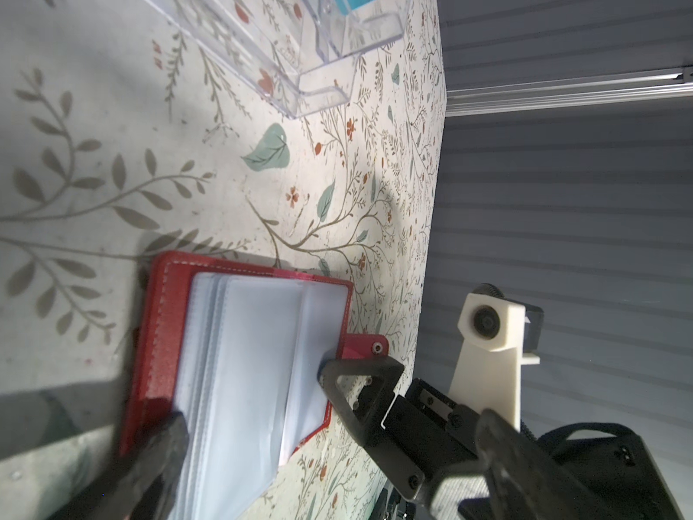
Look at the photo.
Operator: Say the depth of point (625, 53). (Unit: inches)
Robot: 21.6 in.
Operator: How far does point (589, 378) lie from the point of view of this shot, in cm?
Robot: 57.8 cm.
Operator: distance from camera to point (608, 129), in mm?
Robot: 606 mm.
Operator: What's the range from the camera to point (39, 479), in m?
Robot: 0.067 m.
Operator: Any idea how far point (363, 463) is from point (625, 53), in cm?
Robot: 76.5 cm.
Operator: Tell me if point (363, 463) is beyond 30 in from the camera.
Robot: No.
